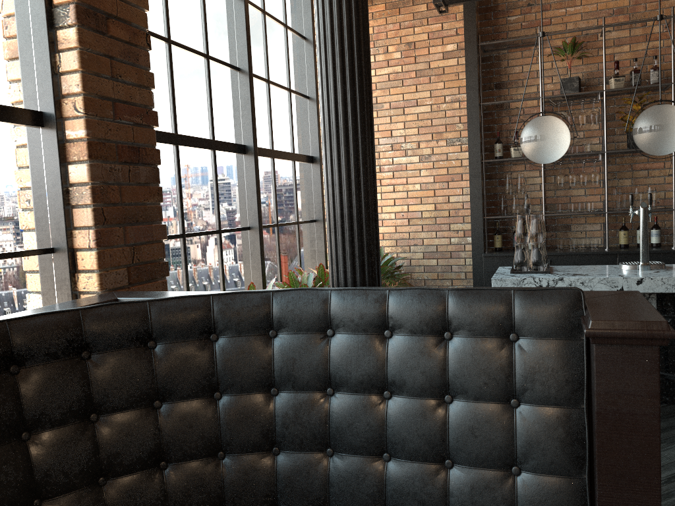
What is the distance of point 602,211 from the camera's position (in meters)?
5.78

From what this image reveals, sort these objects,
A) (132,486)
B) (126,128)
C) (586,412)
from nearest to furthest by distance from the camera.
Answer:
(586,412) < (132,486) < (126,128)

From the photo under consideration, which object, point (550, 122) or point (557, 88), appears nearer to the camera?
point (550, 122)

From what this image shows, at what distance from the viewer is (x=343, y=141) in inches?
84.1

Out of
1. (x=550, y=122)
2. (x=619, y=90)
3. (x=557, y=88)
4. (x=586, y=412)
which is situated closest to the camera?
(x=586, y=412)

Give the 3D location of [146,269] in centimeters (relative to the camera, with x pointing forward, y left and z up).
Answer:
(269, 88, -7)

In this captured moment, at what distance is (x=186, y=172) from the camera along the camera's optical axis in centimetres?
335

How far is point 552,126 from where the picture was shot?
4.01 meters

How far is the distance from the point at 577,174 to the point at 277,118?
3028 mm

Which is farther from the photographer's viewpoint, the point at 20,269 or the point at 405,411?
the point at 20,269

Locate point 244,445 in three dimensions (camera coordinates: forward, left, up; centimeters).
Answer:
(173, 27, -57)

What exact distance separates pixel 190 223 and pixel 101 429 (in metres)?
1.89

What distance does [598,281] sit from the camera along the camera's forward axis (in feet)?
12.5

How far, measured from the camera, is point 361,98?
214 cm

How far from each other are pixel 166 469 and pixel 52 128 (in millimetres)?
1479

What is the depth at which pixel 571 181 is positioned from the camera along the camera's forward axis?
5.67 metres

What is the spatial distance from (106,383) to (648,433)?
141 centimetres

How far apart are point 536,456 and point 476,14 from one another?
5.22m

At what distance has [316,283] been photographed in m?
4.00

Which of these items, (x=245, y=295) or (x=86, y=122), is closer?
(x=245, y=295)

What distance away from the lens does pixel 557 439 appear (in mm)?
1501

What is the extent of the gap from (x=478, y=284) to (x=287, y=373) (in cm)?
452

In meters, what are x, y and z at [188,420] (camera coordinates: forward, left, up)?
(1.71, 0.44, -0.49)
